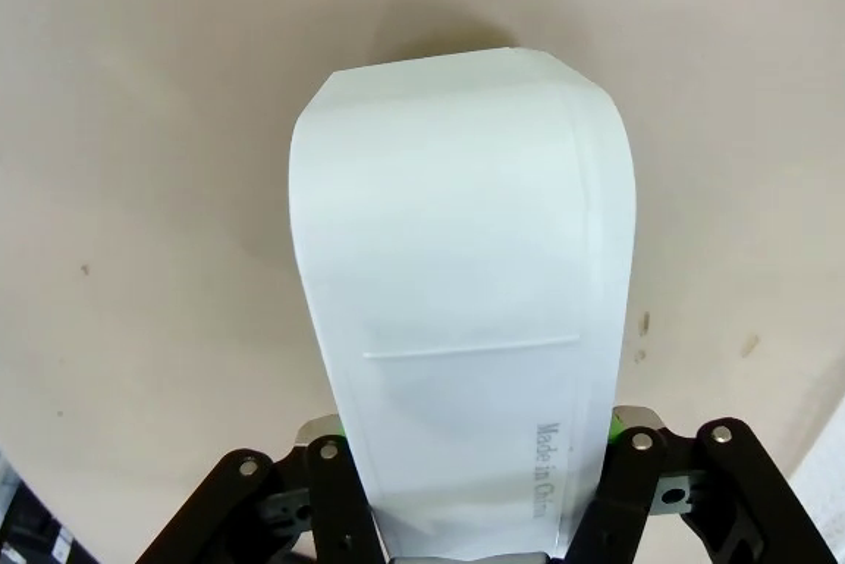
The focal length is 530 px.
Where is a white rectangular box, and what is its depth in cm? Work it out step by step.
Position in the image: (456, 272)
Opposite edges: (310, 312), (627, 297)
Span in pixels = sqrt((627 - 310)^2 + (312 - 297)^2) = 317 px
True span ≈ 4.7 cm
Depth = focal length * true span / span in pixels = 530 * 4.7 / 317 = 7.9 cm
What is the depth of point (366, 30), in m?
0.119
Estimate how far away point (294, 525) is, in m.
0.099
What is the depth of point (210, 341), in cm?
16.8
